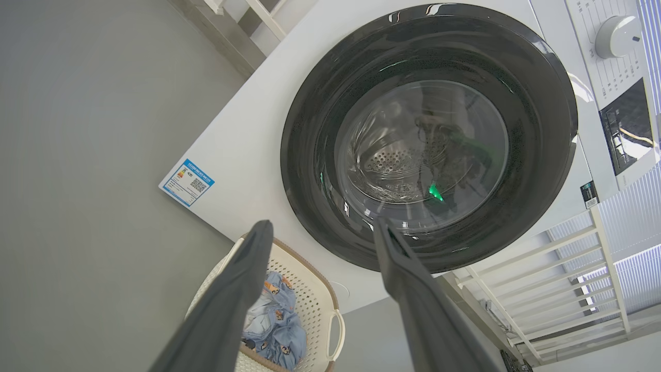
Q1. Quick one: depth of the point at (314, 266), in m?
A1. 0.606

Q2. Quick one: depth of the point at (74, 68), in m?
A2. 0.521

Q3. Quick one: depth of the point at (134, 305), in m?
A3. 0.397

Q4. Quick one: depth of the point at (56, 170), in m?
A4. 0.406

Q5. Quick one: depth of the point at (208, 149), in m?
A5. 0.454

Q6. Quick one: depth of the point at (321, 245), in m?
A6. 0.569

Q7. Give me the range from the camera to the point at (265, 201). I need it in m.
A7. 0.507

Q8. Estimate how far the point at (74, 68) lies from the point at (208, 149) in the physical scene. I need it in m.
A8. 0.384

